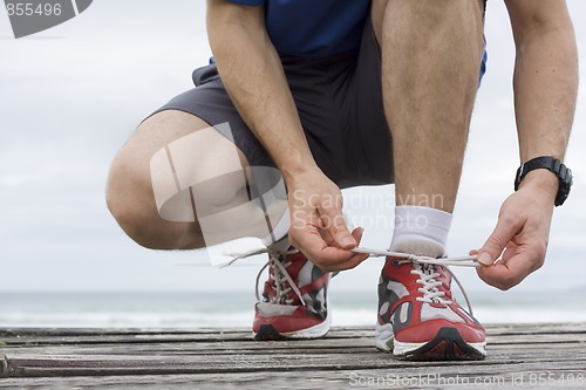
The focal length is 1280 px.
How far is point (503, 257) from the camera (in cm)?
161.5
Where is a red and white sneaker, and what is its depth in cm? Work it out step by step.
Pixel: (424, 315)
Edges: (381, 273), (482, 358)
Apparent span = √((482 − 381)² + (358 − 273)²) = 132 px
Physical span ≈ 17.4 cm
Distance = focal length × physical span ÷ apparent span = 1280 × 17.4 ÷ 132 = 168.7 cm
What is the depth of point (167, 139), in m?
1.903
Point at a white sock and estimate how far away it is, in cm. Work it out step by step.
Pixel: (421, 231)
Edges: (395, 228), (447, 233)
Apparent span = √((447 − 395)² + (233 − 228)²) = 52 px
Physical span ≈ 7.0 cm
Distance = focal length × physical span ÷ apparent span = 1280 × 7.0 ÷ 52 = 172.3 cm
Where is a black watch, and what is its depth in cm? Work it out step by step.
Pixel: (551, 168)
Edges: (520, 164), (571, 184)
Apparent span = √((571 − 520)² + (184 − 164)²) = 55 px
Physical span ≈ 7.3 cm
Distance = focal length × physical span ÷ apparent span = 1280 × 7.3 ÷ 55 = 169.9 cm
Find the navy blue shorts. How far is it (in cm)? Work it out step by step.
Pixel: (320, 113)
Edges: (163, 105), (386, 122)
Apparent span = √((386 − 163)² + (122 − 105)²) = 224 px
Physical span ≈ 35.3 cm
Distance = focal length × physical span ÷ apparent span = 1280 × 35.3 ÷ 224 = 201.7 cm
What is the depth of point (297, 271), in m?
2.097
